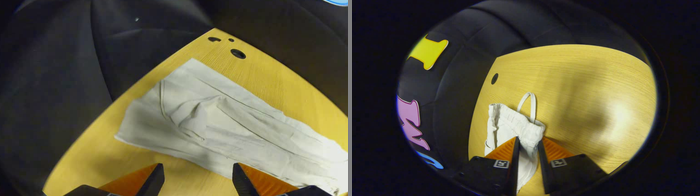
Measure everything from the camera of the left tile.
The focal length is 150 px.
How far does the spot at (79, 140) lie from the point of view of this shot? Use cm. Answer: 18.5 cm
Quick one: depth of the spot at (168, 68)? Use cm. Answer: 30.9 cm
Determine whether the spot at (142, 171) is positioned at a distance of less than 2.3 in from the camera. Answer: no
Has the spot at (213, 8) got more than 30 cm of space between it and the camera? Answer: yes
